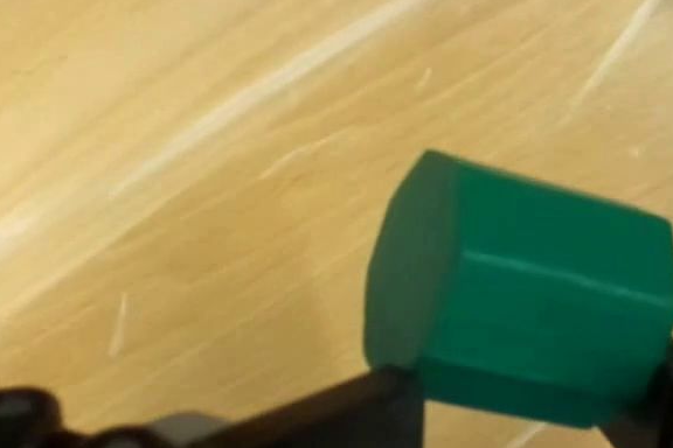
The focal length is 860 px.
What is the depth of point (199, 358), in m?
0.24
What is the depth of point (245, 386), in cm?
24.2
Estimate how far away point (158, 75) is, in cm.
21.7
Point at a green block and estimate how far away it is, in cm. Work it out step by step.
Pixel: (521, 305)
Edge pixels: (490, 410), (553, 187)
Apparent size = √((553 − 490)² + (410 − 187)²) = 232 px
Actual size ≈ 3.9 cm
Distance = focal length × actual size / apparent size = 860 × 3.9 / 232 = 14.5 cm
